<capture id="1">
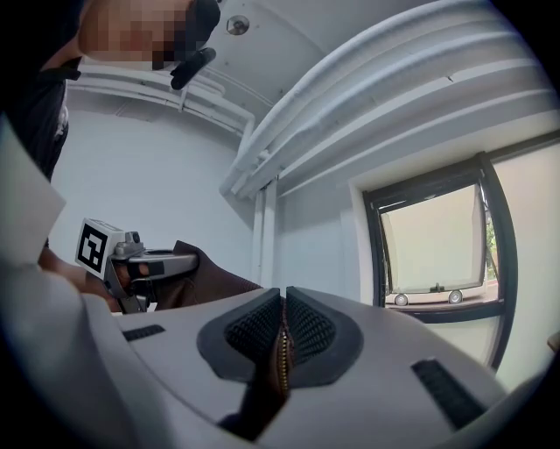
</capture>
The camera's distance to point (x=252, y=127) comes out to 1168 millimeters.
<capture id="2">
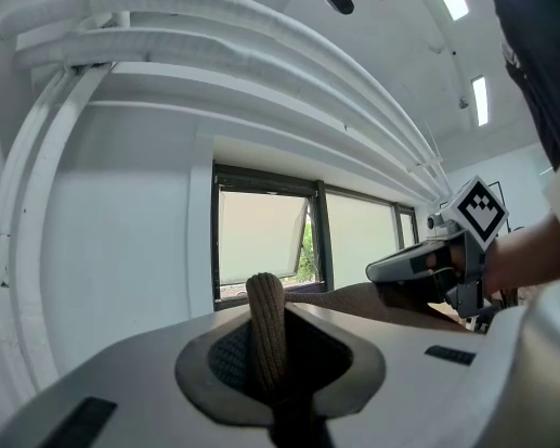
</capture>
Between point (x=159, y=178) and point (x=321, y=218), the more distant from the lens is point (x=321, y=218).
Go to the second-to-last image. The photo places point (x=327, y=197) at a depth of 912 millimeters.
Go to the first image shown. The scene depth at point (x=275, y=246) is 1287 millimeters.
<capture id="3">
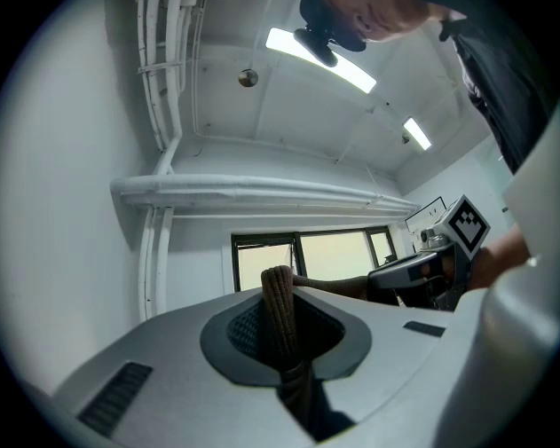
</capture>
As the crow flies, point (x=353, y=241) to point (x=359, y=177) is 1384 millimeters.
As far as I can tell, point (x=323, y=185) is 1382 millimeters from the camera.
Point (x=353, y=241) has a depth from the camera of 2391 millimeters.
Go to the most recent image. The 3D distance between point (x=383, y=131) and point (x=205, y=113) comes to 3186 millimeters.
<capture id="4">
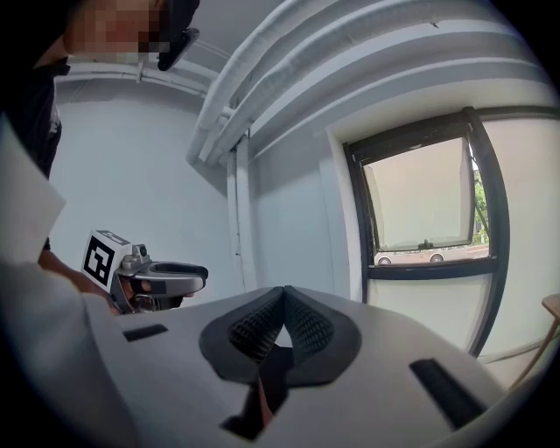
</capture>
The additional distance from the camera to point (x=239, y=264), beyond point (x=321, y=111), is 320 millimeters.
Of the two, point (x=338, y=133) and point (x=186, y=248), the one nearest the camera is point (x=338, y=133).
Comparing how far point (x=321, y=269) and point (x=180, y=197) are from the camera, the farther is point (x=180, y=197).
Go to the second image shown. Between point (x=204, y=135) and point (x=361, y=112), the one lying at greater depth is point (x=361, y=112).
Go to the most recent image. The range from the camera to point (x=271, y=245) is 1048 millimeters.
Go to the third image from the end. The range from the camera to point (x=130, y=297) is 457 millimeters.
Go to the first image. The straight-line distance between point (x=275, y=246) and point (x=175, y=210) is 1037 millimeters.
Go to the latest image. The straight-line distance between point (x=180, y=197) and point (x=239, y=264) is 814 millimeters.
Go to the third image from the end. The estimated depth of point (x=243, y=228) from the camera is 1240 millimeters.
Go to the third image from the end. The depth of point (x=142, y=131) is 563 millimeters.
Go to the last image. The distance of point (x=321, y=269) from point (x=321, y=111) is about 978 millimeters.
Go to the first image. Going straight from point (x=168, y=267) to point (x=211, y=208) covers 1291 millimeters.
